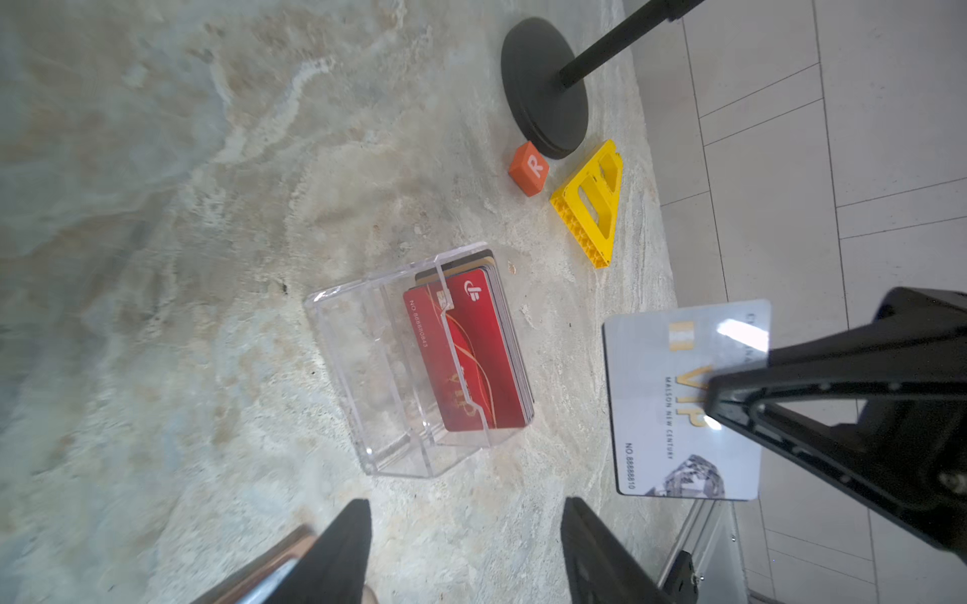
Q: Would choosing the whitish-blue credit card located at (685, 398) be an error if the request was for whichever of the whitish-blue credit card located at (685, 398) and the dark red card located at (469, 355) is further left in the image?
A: yes
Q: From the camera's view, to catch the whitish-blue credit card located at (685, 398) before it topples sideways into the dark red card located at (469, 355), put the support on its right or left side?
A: left
